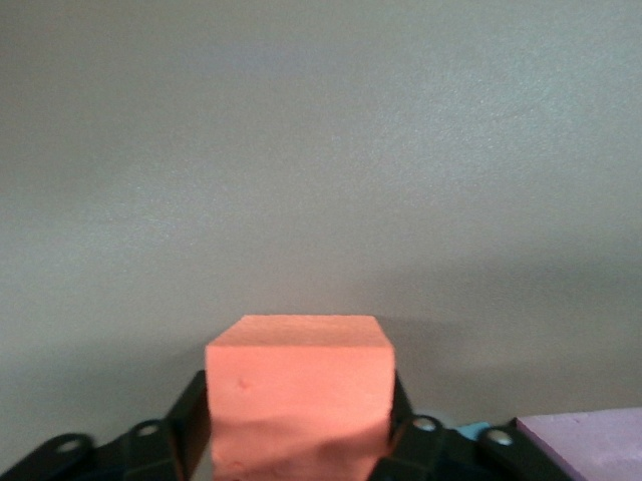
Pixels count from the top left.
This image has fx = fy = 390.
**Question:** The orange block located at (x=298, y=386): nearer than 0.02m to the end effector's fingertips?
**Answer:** no

